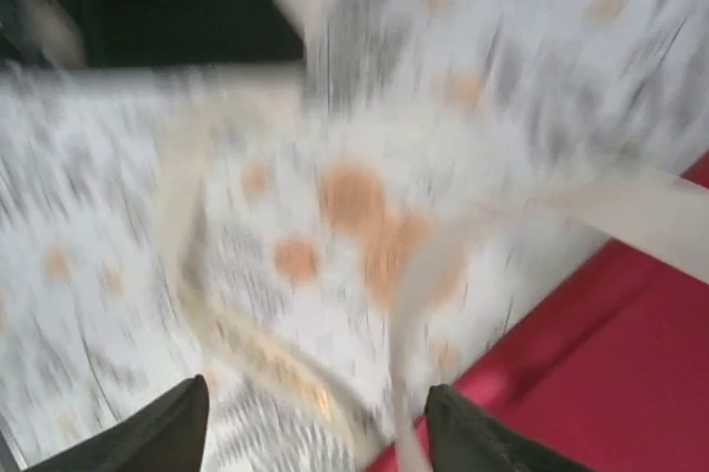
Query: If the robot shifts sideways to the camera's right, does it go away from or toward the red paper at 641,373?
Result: toward
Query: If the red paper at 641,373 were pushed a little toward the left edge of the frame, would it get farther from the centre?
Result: no
